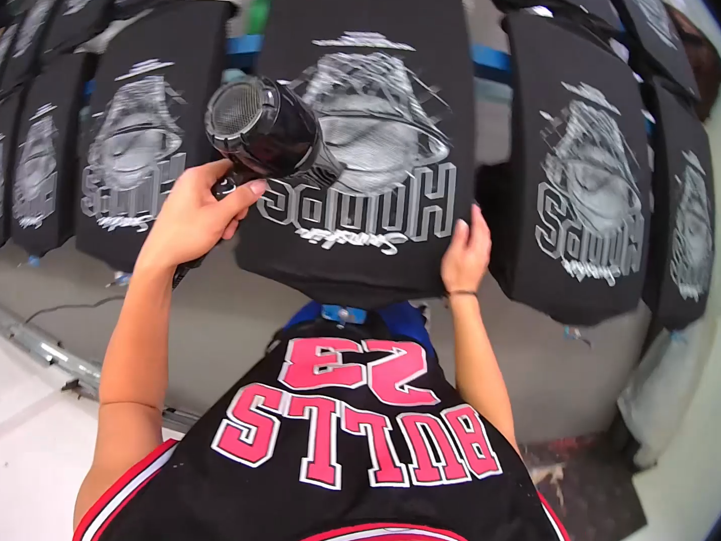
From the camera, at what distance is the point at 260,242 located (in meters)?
0.531

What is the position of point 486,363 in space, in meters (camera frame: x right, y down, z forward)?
(0.191, 0.135, 0.420)

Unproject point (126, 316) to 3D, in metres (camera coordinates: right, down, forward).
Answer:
(-0.233, 0.048, 0.244)

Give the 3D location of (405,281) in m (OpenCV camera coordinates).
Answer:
(0.079, 0.019, 0.541)

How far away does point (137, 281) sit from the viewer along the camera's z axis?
0.239m

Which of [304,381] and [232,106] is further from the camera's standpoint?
[304,381]

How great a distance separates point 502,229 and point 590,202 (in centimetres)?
21.5

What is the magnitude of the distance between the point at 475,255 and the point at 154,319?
453 mm

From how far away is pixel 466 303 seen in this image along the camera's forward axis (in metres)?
0.468

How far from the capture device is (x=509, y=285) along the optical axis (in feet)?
1.741

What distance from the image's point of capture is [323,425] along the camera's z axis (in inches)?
9.19

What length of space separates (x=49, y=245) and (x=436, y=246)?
1.056 m

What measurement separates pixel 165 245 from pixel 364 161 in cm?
35.9

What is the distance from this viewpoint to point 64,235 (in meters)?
0.557

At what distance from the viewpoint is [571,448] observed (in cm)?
143.8

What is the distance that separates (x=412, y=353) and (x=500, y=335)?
112.9cm

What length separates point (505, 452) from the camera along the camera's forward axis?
248 mm

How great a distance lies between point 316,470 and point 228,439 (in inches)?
2.93

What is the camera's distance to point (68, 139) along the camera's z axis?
49.7 centimetres
